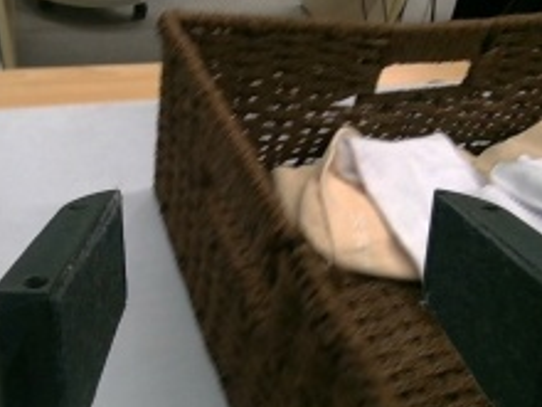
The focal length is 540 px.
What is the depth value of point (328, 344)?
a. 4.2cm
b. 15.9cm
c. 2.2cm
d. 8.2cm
b. 15.9cm
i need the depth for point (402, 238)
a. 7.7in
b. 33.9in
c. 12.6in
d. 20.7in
c. 12.6in
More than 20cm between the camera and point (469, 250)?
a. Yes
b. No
b. No
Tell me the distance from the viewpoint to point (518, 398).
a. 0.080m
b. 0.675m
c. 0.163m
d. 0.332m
a. 0.080m
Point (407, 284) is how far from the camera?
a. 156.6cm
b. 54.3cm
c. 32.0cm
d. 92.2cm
c. 32.0cm
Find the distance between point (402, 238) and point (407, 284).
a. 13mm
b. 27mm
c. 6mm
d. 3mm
b. 27mm
